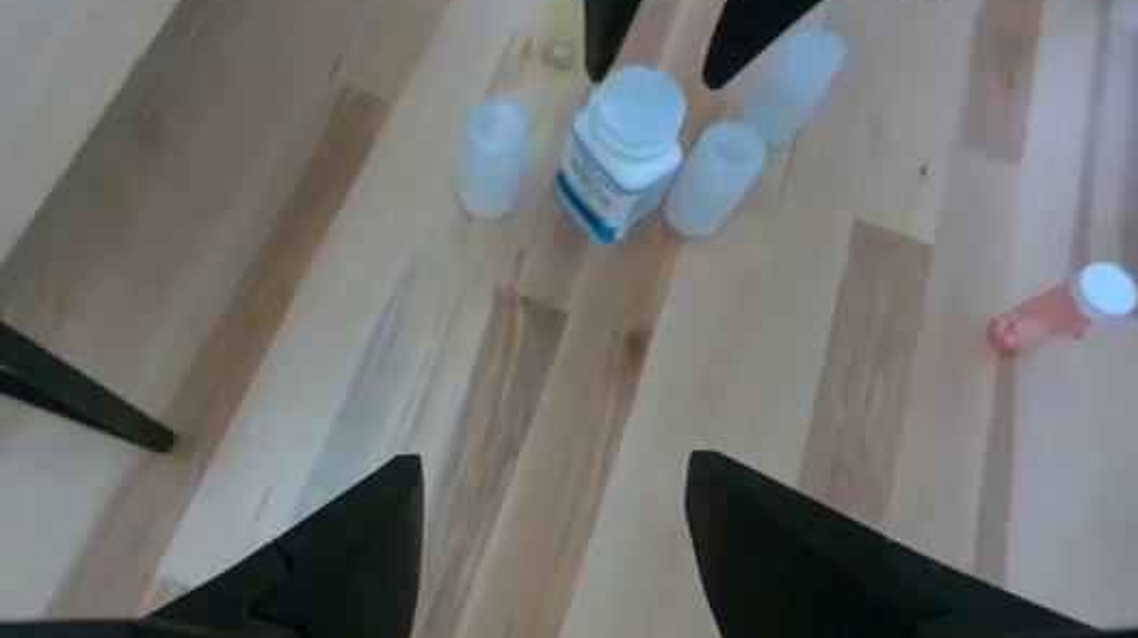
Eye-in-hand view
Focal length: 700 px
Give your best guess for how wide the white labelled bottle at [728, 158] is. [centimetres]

3.1 centimetres.

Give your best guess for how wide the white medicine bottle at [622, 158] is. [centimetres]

5.0 centimetres.

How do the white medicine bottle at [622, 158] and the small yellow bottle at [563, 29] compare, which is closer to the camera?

The white medicine bottle.

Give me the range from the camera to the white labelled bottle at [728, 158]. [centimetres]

32.5 centimetres.

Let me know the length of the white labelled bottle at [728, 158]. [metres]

0.063 metres.

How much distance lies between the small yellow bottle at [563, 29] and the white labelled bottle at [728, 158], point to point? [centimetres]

15.5 centimetres.

